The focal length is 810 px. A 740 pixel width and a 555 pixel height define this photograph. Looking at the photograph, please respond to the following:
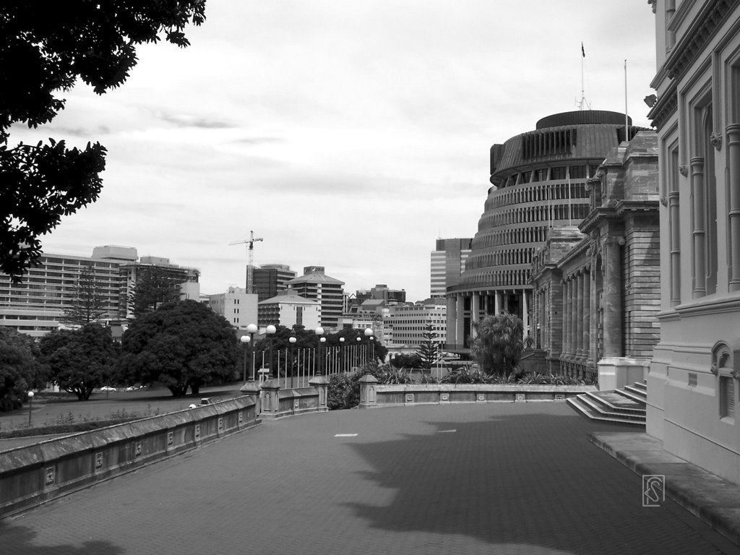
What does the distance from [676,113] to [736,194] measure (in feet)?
19.7

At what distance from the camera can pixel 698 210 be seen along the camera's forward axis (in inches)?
632

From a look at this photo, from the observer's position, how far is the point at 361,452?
63.9ft

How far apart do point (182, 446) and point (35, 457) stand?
6.58m

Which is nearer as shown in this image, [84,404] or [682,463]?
[682,463]

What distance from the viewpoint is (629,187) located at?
3844cm

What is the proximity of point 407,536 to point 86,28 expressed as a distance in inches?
285

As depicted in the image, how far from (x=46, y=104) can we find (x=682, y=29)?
1379cm

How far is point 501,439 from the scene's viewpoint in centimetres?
2103

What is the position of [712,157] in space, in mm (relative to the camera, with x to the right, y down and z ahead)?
(6670, -2340, 15805)

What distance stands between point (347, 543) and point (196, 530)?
224cm

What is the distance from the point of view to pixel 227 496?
13852mm

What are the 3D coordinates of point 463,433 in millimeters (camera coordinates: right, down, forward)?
(2635, 4384, 22875)

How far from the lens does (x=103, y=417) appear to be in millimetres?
46719

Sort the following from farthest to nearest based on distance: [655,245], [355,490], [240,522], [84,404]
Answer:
1. [84,404]
2. [655,245]
3. [355,490]
4. [240,522]

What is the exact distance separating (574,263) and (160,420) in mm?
44152

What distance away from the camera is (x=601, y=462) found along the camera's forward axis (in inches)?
650

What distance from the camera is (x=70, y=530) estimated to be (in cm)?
1114

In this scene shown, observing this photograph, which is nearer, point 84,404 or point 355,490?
point 355,490

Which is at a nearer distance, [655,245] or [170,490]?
[170,490]

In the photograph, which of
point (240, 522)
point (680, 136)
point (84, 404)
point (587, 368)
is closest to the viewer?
point (240, 522)

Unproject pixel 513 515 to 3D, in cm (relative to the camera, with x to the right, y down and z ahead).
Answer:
(208, 345, 1177)

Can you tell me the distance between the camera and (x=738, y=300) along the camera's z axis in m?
12.8
